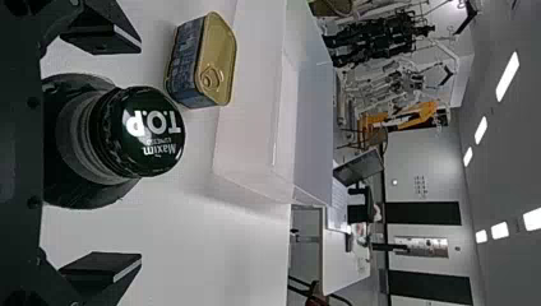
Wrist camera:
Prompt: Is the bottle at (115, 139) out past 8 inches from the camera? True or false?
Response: False

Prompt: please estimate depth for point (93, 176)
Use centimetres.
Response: 9.2 centimetres

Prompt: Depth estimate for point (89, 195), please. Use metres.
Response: 0.099 metres

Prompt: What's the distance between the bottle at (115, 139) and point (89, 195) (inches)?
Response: 1.2 inches

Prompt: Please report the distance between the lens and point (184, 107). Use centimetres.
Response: 30.9 centimetres

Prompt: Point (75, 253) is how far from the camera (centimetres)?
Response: 19.1 centimetres

